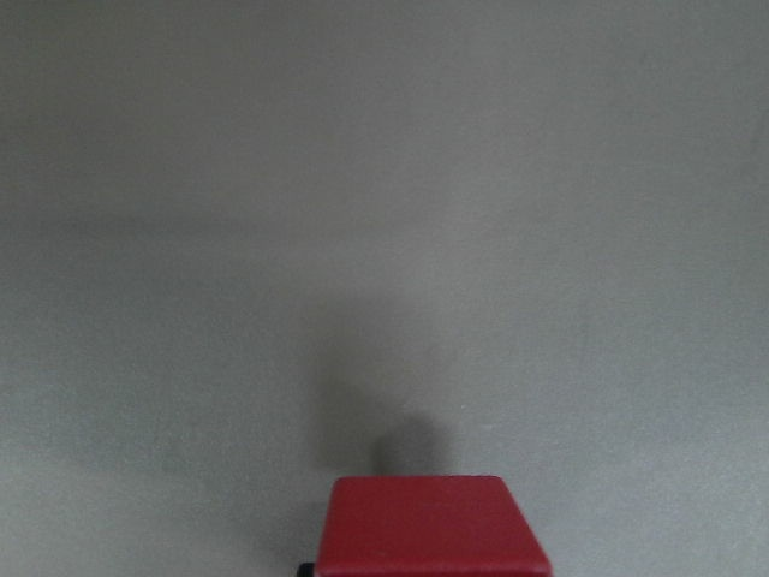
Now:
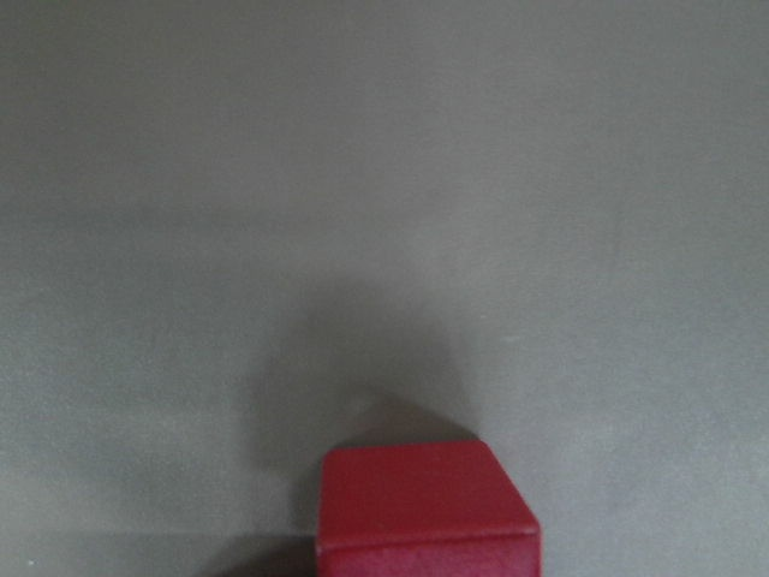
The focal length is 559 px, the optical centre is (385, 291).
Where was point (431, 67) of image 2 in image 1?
[411, 188]
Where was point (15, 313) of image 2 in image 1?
[28, 413]
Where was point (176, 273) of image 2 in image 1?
[177, 375]
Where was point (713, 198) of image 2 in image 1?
[672, 300]
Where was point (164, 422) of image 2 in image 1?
[164, 512]
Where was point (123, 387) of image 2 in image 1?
[126, 480]
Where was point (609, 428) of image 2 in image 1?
[582, 513]
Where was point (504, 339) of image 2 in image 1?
[481, 431]
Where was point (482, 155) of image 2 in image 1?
[458, 265]
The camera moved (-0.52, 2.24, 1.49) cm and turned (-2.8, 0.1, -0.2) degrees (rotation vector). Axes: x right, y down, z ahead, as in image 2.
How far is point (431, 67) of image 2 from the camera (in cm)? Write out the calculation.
Same point in image 1: (411, 188)
Lens distortion: small
Without the rotation = (411, 188) rotated by (2.8, -0.1, 0.2) degrees = (411, 160)
Parallax in y = 160 − 67 = 93 px
Pixels from centre = 160 − 291 = -131 px
Depth = (focal length × move down − pixels from centre × move ahead) / parallax = (559 × 2.24 − (-131) × 1.49) / 93 = (1252.16 − (-195.19)) / 93 = 1447.35 / 93 = 15.6 cm
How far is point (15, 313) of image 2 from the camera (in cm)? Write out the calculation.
Same point in image 1: (28, 413)
Lens distortion: small
Without the rotation = (28, 413) rotated by (2.8, -0.1, 0.2) degrees = (30, 384)
Parallax in y = 384 − 313 = 71 px
Pixels from centre = 384 − 291 = 93 px
Depth = (focal length × move down − pixels from centre × move ahead) / parallax = (559 × 2.24 − 93 × 1.49) / 71 = (1252.16 − 138.57) / 71 = 1113.59 / 71 = 15.7 cm
